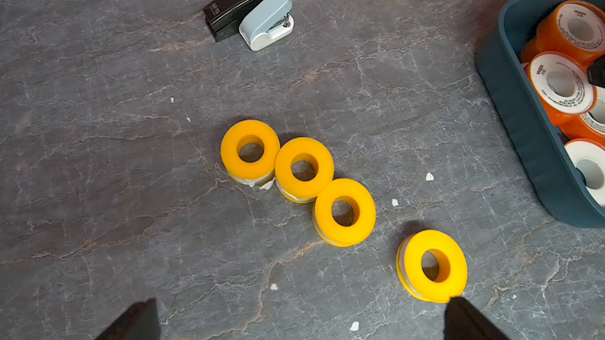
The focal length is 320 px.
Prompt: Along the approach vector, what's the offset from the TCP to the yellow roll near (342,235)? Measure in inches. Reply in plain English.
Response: Close to 6.3 inches.

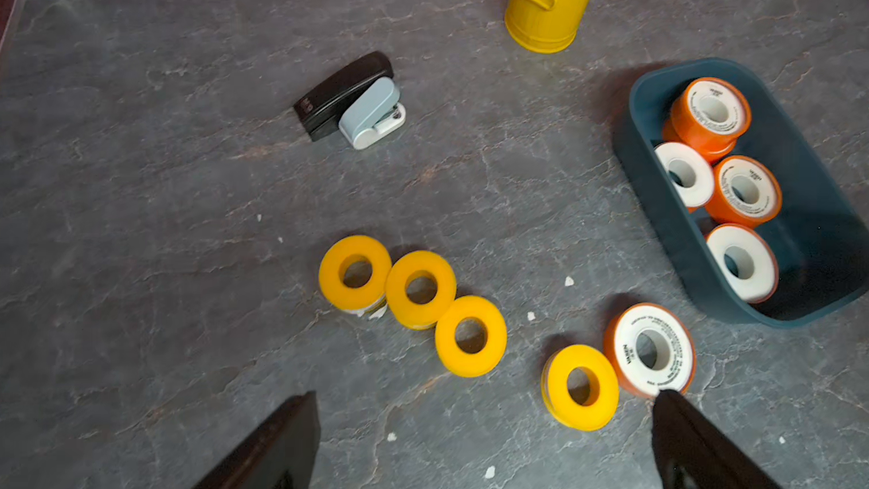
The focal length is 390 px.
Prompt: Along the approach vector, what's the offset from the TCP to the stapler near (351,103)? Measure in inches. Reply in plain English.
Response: Close to 12.2 inches.

